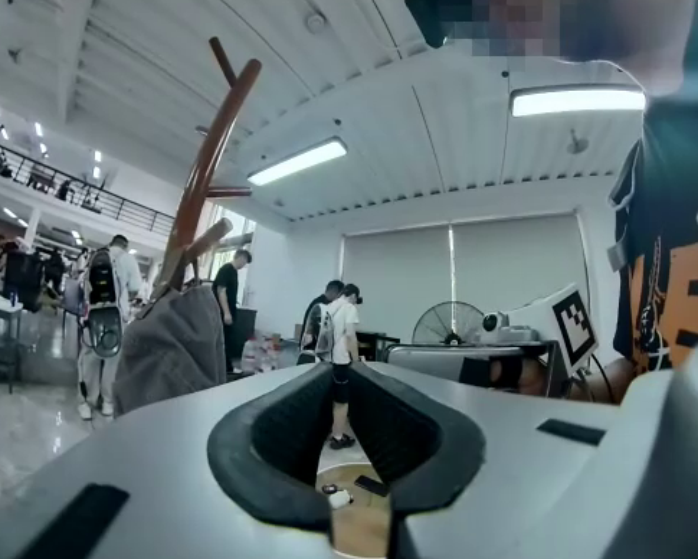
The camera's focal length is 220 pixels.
which of pixel <277, 78> and pixel <222, 68> does the camera see from farther away
Options: pixel <222, 68> | pixel <277, 78>
-> pixel <277, 78>
If you measured from the camera, would pixel <327, 130> or pixel <271, 330> be closer?
Options: pixel <327, 130> | pixel <271, 330>
-> pixel <327, 130>
Can you tell how far pixel <402, 79> is from the camera?
Options: 0.6 m | 1.2 m | 0.8 m
-> 1.2 m
Quick one: depth of pixel <494, 260>?
Options: 4.4 m | 0.9 m | 1.6 m | 2.6 m
-> 2.6 m
what depth is pixel <333, 101> at
Options: 2.0 m | 1.4 m
-> 1.4 m
